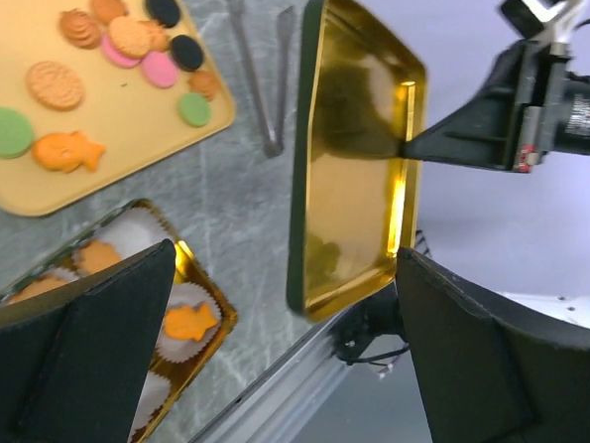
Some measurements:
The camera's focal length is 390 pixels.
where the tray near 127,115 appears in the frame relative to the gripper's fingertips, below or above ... above
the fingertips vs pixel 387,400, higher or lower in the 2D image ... higher
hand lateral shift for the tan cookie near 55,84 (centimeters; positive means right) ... -23.6
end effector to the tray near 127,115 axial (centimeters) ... 27.1
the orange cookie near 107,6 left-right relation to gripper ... left
